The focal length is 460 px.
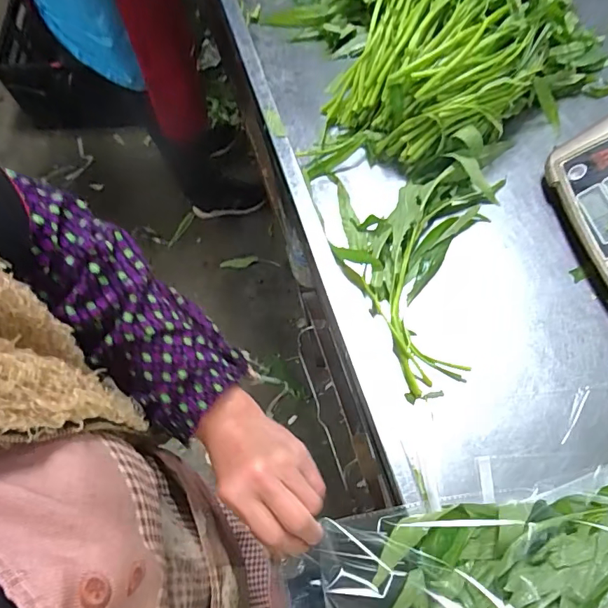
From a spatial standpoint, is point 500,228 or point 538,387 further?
point 500,228

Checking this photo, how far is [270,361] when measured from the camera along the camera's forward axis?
51.51 inches

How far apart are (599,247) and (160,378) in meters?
0.492

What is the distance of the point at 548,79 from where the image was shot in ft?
2.136

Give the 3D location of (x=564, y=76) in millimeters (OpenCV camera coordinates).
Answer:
(365, -304, 674)

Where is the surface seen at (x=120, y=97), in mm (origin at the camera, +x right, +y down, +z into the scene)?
(-537, -594, 1653)

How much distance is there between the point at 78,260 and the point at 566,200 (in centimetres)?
52.7

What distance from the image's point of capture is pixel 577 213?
549mm

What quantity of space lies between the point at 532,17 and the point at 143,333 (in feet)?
1.883

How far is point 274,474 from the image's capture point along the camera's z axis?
0.323 metres

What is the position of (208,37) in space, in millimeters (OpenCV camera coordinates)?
(-286, -829, 1770)

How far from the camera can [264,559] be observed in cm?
65.7

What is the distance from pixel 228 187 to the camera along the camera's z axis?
1.571 metres

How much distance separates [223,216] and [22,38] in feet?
2.765

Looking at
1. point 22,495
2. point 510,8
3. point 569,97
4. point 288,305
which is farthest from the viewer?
point 288,305

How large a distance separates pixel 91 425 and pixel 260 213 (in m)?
1.307

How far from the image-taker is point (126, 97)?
1656 mm

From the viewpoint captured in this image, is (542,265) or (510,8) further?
(510,8)

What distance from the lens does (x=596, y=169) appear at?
55.3 centimetres

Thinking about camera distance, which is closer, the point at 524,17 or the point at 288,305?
the point at 524,17

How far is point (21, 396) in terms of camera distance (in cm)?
22.9

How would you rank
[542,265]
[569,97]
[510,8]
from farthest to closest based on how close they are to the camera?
1. [569,97]
2. [510,8]
3. [542,265]

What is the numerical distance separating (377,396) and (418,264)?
0.674 feet
